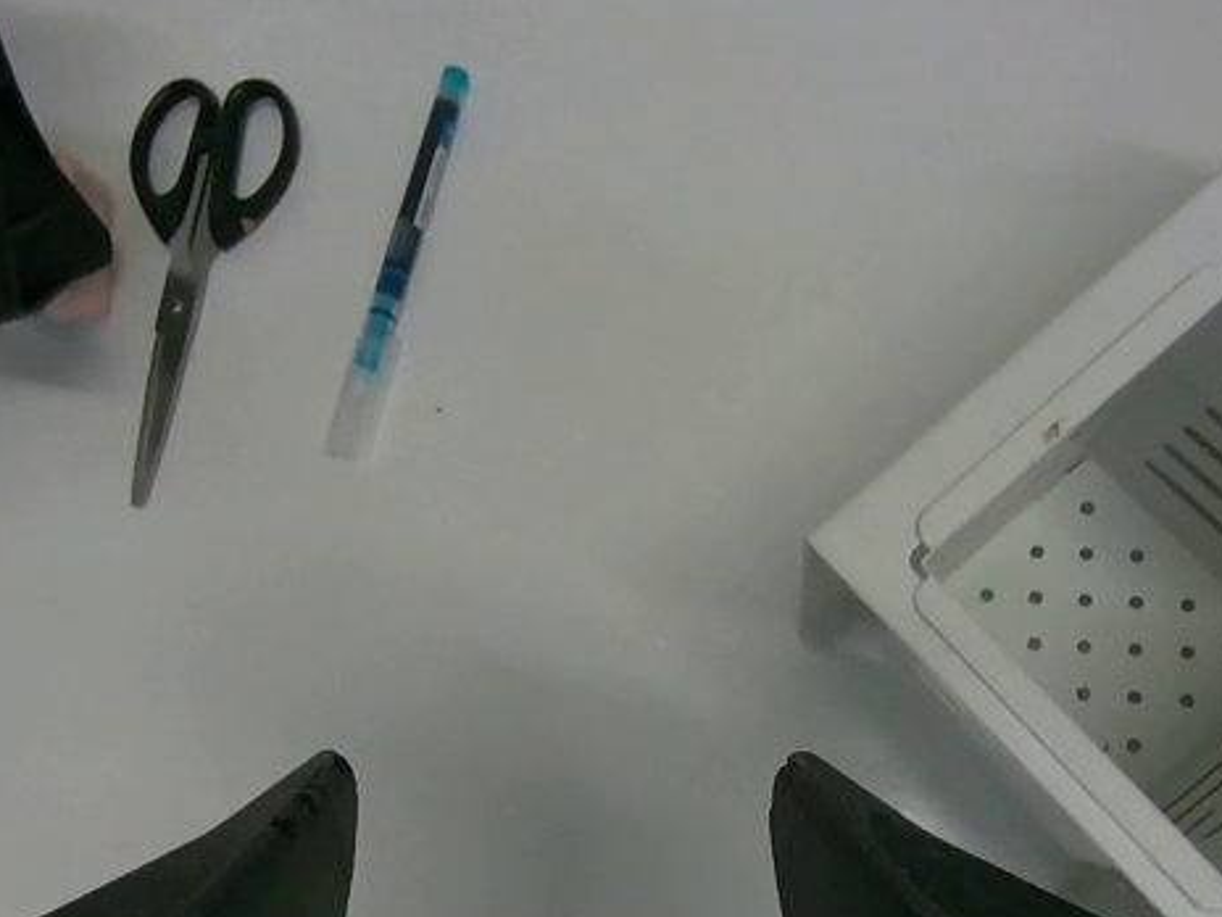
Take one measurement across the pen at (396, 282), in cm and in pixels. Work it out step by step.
Actual size ≈ 14.1 cm
Opposite edges: (345, 458), (460, 66)
Size in pixels = √((460 - 345)² + (458 - 66)²) = 409 px
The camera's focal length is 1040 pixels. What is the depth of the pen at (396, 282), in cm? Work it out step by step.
Depth = focal length · actual size / size in pixels = 1040 · 14.1 / 409 = 35.9 cm
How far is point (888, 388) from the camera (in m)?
0.310
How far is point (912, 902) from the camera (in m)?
0.090
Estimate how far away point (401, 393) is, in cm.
34.3
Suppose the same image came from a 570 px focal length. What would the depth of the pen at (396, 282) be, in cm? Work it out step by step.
Depth = focal length · actual size / size in pixels = 570 · 14.1 / 409 = 19.7 cm
